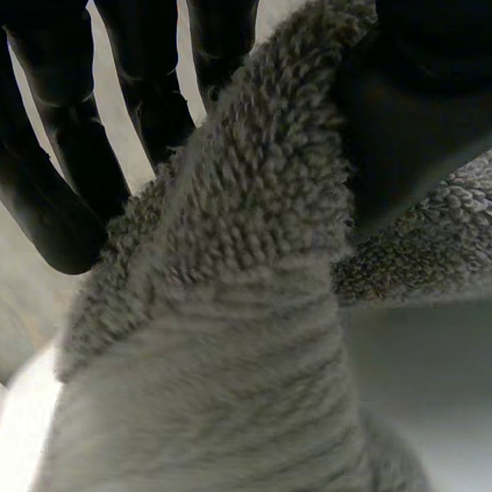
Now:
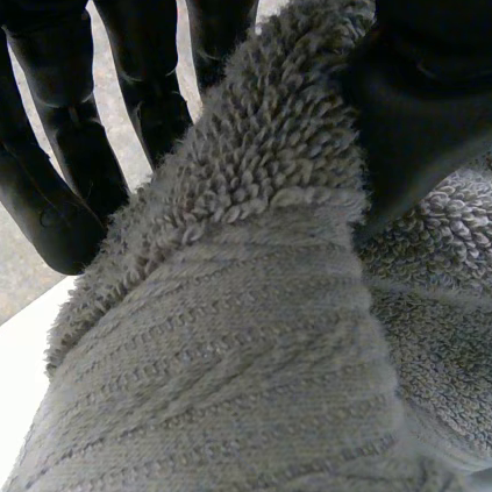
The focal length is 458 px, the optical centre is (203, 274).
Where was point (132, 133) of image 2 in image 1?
hidden
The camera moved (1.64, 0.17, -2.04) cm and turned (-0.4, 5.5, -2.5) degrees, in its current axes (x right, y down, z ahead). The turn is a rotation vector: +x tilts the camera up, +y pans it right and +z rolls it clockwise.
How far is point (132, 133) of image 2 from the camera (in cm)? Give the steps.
Same point in image 1: hidden, so can't triangulate
Depth by eye ≈ 69.4 cm
